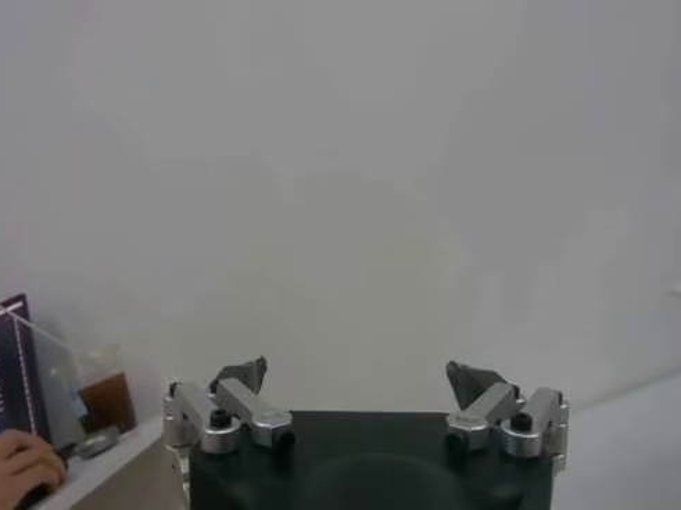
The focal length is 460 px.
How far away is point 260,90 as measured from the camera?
66.5cm

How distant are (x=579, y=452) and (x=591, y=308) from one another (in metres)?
0.190

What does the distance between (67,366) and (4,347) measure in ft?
0.361

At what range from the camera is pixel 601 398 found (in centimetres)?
60.8

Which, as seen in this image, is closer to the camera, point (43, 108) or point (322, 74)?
point (322, 74)

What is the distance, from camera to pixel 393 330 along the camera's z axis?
65.0 centimetres

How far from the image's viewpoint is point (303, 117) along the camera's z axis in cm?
65.7

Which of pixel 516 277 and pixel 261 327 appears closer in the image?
pixel 516 277

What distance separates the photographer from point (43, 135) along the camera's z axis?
28.40 inches

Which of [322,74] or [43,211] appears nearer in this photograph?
[322,74]

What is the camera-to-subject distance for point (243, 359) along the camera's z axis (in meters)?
0.685

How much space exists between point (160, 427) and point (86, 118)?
482mm

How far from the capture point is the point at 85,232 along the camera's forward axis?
71.7 cm

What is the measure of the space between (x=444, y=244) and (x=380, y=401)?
0.242 m

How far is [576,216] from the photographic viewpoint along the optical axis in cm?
60.8

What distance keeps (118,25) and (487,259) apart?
2.147 feet

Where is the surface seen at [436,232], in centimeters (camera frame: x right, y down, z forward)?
(13.3, -3.2, 63.5)

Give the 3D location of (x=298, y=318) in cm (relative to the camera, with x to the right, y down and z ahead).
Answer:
(-6.1, 9.2, 66.9)

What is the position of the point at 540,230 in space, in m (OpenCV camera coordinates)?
(0.270, -0.033, 0.615)

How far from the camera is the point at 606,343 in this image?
609 mm

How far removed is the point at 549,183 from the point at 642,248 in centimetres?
14.8
